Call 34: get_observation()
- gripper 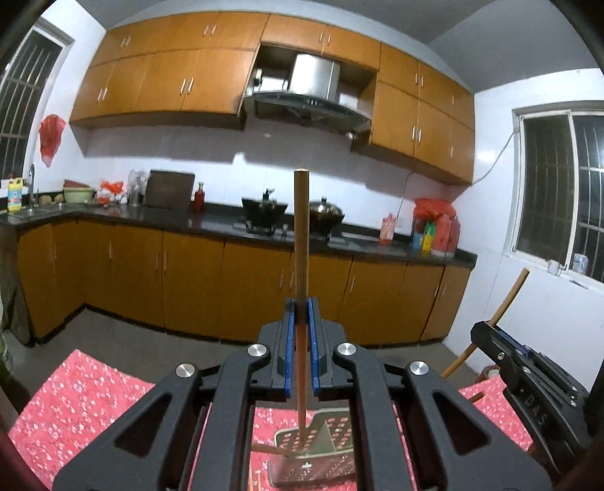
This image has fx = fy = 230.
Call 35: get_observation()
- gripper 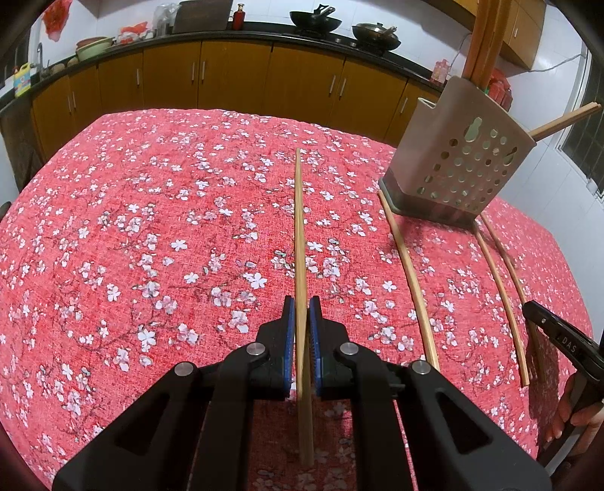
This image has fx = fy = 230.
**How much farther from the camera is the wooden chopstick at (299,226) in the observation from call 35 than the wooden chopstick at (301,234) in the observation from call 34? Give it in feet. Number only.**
0.2

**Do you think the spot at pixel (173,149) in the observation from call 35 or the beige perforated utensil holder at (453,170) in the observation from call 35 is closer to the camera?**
beige perforated utensil holder at (453,170) in the observation from call 35

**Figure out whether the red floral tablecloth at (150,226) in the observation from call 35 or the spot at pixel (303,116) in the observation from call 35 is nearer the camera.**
red floral tablecloth at (150,226) in the observation from call 35

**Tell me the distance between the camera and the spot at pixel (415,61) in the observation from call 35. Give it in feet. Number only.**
4.0

